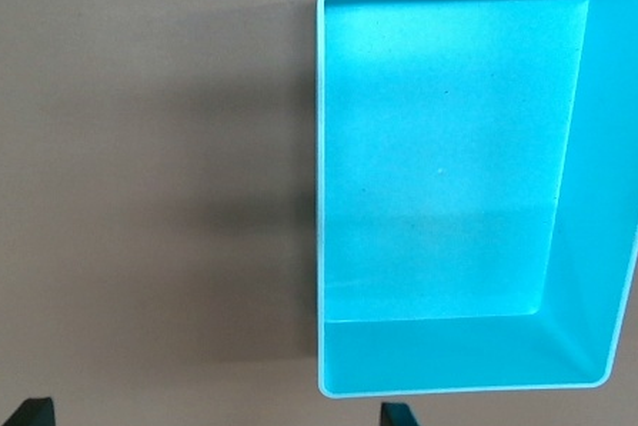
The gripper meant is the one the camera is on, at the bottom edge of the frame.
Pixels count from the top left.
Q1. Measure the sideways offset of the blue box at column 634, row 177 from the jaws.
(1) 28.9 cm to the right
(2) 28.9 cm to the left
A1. (1) 28.9 cm to the right

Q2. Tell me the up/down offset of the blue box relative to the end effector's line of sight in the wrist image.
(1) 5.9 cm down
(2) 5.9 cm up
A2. (2) 5.9 cm up

